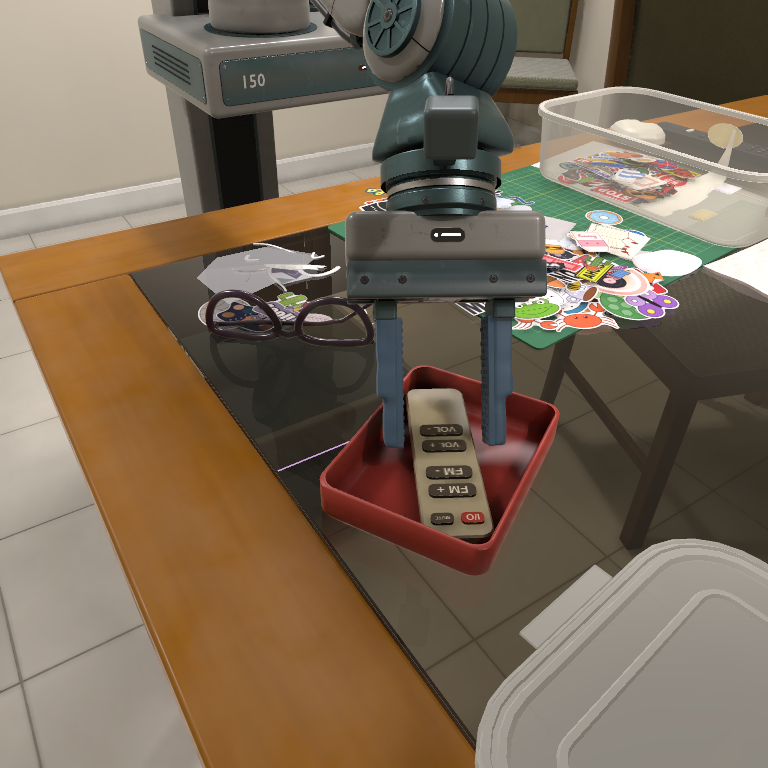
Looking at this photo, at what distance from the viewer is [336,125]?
2.88 meters

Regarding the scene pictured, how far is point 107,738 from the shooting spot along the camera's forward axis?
3.317 ft

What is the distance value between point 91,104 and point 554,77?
66.11 inches

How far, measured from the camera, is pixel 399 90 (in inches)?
14.62

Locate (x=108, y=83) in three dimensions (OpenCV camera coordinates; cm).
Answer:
(-95.3, -103.9, 231.6)

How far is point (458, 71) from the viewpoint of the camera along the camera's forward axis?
36.5 centimetres

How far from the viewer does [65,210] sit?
243.8 cm

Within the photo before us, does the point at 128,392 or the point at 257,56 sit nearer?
the point at 128,392

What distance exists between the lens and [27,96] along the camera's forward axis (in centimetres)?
220.5

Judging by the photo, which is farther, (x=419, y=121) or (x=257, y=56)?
(x=257, y=56)

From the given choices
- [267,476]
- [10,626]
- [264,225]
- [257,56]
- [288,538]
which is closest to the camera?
[288,538]

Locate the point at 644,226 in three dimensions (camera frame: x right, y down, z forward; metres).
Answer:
(0.269, -0.163, 0.692)

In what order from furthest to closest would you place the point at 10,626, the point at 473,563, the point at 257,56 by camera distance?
the point at 10,626 → the point at 257,56 → the point at 473,563

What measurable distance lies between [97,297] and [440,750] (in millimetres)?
447

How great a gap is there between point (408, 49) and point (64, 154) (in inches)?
93.86

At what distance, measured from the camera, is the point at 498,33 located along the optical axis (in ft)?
1.21

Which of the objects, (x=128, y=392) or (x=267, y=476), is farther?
(x=128, y=392)

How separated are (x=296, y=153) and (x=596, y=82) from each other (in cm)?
132.4

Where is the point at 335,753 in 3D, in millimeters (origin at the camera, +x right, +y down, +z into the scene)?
(-20, 149, 271)

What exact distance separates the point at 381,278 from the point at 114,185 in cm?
245.7

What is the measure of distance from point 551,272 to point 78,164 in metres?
2.29

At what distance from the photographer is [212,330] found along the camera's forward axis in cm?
51.1

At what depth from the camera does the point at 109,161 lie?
244.8cm
